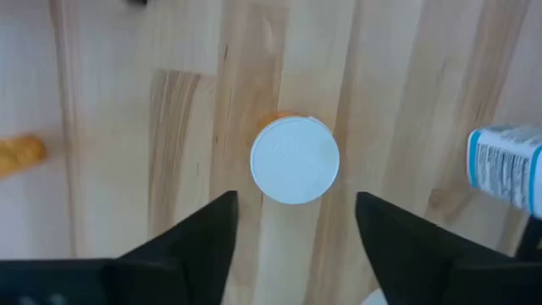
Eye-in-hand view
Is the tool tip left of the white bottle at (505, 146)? Yes.
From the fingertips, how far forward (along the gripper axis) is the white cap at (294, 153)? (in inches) 1.2 in.
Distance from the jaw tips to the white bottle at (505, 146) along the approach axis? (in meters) 0.071 m.
